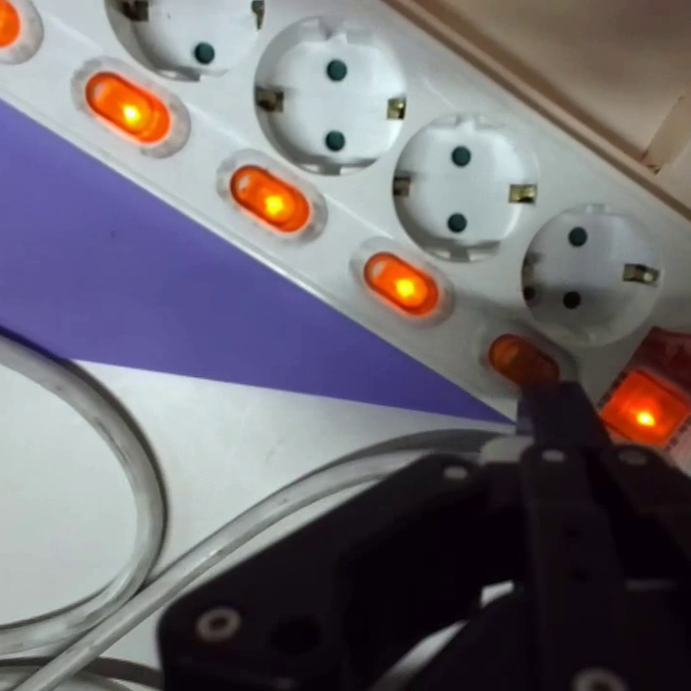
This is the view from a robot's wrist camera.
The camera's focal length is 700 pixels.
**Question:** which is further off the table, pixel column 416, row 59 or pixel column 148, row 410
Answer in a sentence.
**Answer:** It's pixel column 416, row 59.

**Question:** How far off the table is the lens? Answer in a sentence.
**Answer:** It's 23.2 centimeters up.

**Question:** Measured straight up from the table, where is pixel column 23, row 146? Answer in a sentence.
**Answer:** It's 0.0 centimeters up.

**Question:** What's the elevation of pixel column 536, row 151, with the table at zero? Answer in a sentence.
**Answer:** Its height is 3.9 centimeters.

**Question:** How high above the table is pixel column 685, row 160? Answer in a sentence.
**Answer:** It's 3.0 centimeters up.

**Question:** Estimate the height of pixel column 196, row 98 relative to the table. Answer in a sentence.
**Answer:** Its height is 3.9 centimeters.

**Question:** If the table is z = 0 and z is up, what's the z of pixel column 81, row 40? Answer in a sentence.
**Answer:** It's 3.6 centimeters up.

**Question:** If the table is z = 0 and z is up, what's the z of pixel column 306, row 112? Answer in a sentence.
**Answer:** Its height is 2.5 centimeters.

